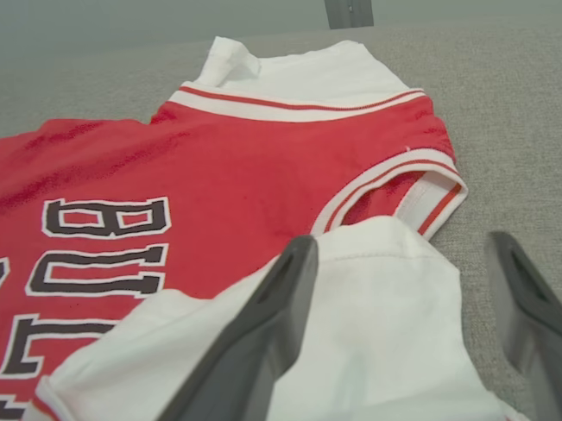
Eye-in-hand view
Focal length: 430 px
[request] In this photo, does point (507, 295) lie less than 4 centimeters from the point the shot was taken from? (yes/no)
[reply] No.
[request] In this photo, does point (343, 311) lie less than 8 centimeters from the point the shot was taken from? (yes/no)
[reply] No.
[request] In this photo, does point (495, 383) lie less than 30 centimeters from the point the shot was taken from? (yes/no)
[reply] Yes.
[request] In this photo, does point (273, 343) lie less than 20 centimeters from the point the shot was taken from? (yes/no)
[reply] Yes.
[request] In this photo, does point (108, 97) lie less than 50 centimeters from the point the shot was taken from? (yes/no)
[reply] Yes.
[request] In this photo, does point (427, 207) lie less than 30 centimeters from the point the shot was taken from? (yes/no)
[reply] Yes.
